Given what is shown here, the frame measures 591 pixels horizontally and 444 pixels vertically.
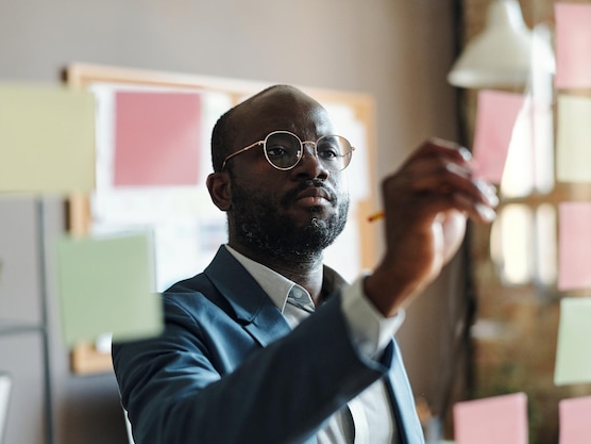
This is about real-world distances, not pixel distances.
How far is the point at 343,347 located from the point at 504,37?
2111 mm

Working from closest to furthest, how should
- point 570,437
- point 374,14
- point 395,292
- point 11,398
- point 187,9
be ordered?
point 395,292, point 570,437, point 11,398, point 187,9, point 374,14

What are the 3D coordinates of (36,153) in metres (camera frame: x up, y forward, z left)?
(0.06, 0.71, 0.22)

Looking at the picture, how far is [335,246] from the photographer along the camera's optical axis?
3.37m

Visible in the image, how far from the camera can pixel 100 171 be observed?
270 cm

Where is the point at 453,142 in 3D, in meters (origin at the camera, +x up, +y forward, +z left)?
(0.38, 4.04, -0.75)

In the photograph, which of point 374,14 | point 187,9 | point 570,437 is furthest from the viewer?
point 374,14

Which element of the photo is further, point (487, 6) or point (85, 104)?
point (487, 6)

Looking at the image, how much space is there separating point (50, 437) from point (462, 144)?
2.38m

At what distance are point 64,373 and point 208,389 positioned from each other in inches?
81.3

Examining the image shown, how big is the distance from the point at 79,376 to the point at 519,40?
1727mm

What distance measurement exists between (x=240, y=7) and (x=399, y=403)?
2344mm

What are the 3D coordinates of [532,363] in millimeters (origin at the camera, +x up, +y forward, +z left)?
(-618, 3710, -1034)

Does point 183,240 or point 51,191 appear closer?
point 51,191

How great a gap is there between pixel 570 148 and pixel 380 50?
7.83 ft

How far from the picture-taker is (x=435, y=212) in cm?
64

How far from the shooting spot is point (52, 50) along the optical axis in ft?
8.78

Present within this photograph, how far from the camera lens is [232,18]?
125 inches

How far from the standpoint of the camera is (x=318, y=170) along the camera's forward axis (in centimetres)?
111

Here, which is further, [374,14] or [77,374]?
[374,14]

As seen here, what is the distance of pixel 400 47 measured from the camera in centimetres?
381

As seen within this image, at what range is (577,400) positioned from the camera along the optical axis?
1.40 m

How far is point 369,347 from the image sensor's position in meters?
0.68
